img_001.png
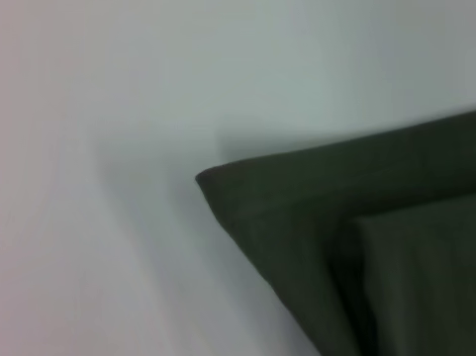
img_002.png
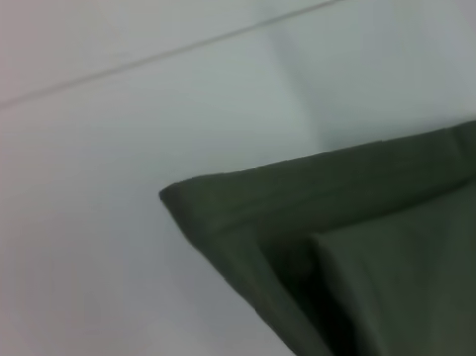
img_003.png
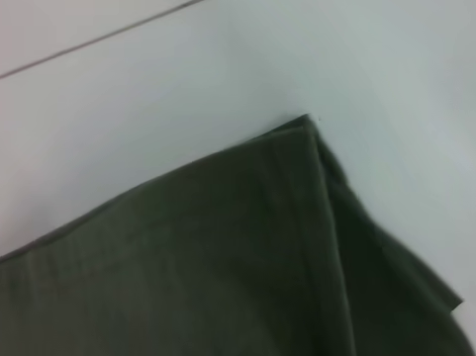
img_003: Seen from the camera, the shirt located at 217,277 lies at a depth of 39.9 cm.
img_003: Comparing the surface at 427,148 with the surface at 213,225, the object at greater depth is the surface at 427,148.
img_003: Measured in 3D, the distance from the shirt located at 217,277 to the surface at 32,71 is 18.5 cm.
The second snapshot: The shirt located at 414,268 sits 36.3 cm from the camera.
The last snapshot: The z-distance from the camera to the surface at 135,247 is 38.8 cm.
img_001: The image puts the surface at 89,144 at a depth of 22.8 cm.
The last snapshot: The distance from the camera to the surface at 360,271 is 42.6 cm.
